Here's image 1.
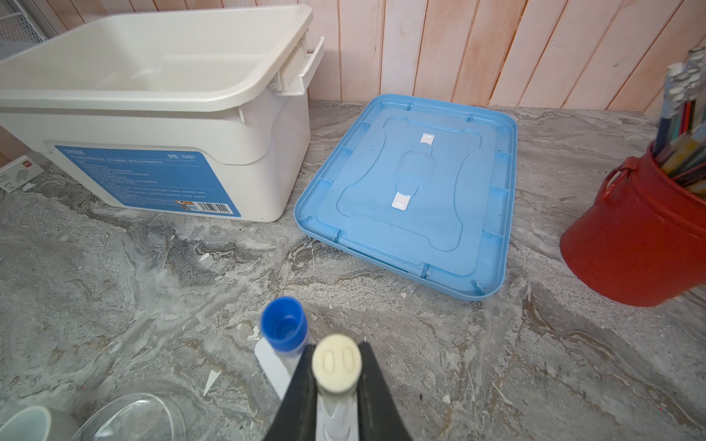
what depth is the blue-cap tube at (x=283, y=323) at About 89 mm
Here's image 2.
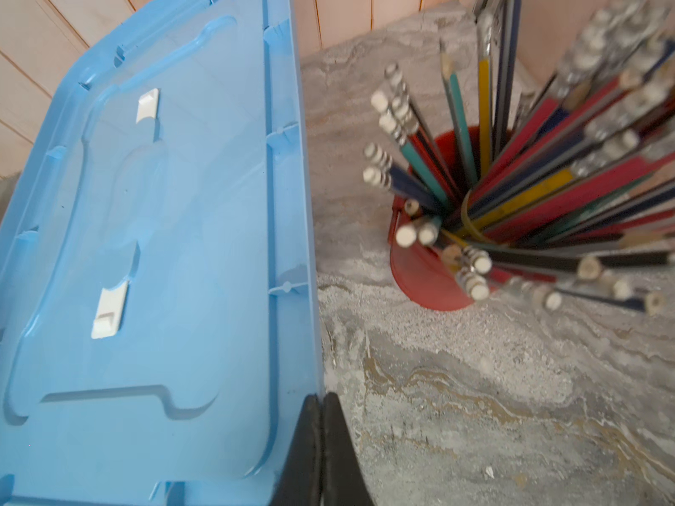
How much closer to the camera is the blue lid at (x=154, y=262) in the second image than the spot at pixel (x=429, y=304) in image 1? 102 mm
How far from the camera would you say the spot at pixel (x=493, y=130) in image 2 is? About 176 mm
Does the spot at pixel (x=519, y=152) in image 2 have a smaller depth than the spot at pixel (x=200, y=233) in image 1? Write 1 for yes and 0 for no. 1
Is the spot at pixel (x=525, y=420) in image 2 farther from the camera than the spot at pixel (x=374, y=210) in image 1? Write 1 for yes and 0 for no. 0
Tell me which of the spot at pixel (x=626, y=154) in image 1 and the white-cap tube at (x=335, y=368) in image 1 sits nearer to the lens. The white-cap tube at (x=335, y=368) in image 1
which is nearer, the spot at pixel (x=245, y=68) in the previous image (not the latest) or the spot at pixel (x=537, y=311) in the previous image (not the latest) The spot at pixel (x=537, y=311) in the previous image (not the latest)
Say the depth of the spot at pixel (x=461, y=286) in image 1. About 254 mm
